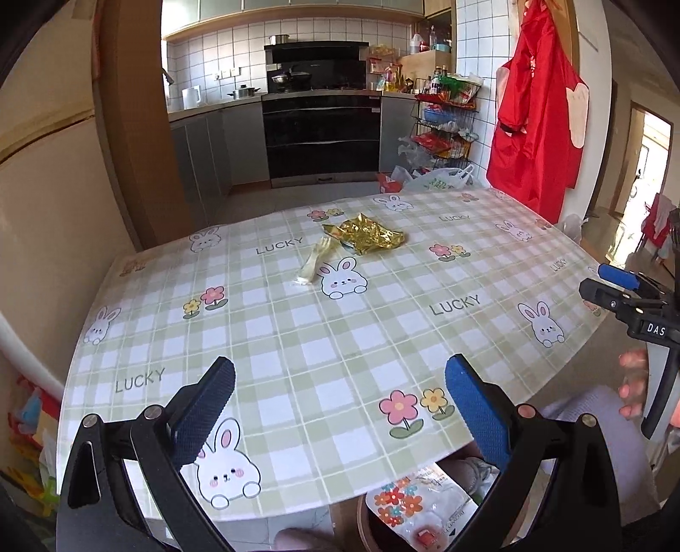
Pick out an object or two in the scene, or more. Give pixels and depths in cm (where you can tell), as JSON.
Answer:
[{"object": "packet", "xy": [419, 508]}, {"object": "oven", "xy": [321, 140], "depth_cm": 184.6}, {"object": "apron", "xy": [536, 123], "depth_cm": 58.6}, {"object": "crumpled wrapper", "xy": [364, 239], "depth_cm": 47.3}, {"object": "bin", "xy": [370, 529]}, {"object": "fork", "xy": [311, 262], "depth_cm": 42.0}]

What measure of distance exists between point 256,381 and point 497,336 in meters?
0.321

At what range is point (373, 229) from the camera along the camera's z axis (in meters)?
0.496

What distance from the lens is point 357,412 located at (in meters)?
0.249

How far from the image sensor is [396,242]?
1.564 feet

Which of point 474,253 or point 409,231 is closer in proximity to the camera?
point 474,253

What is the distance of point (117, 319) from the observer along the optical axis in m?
0.337

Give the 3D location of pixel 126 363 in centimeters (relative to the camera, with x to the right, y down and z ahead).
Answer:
(-30.8, 11.9, 27.6)

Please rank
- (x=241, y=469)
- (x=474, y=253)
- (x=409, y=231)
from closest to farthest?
(x=241, y=469), (x=474, y=253), (x=409, y=231)

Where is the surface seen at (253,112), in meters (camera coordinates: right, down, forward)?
(-0.632, -1.275, 1.586)

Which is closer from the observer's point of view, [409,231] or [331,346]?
[331,346]

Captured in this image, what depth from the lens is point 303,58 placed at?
1.647 meters

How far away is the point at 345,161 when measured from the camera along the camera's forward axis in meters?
1.993

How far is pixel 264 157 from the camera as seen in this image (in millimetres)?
1855

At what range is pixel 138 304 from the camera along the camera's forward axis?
36.7 cm

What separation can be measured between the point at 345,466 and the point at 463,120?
1799mm

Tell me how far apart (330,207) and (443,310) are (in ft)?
1.250

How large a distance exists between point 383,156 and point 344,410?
6.828 feet
